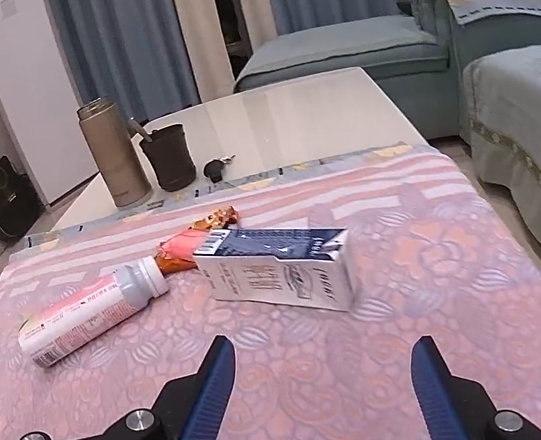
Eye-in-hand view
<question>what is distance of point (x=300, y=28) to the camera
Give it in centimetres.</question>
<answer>205.8</answer>
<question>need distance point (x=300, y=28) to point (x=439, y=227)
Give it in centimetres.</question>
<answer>206.1</answer>
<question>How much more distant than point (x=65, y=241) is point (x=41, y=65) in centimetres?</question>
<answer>121.4</answer>
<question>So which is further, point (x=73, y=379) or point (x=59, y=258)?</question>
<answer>point (x=59, y=258)</answer>
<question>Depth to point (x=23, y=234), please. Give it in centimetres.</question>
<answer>194.8</answer>
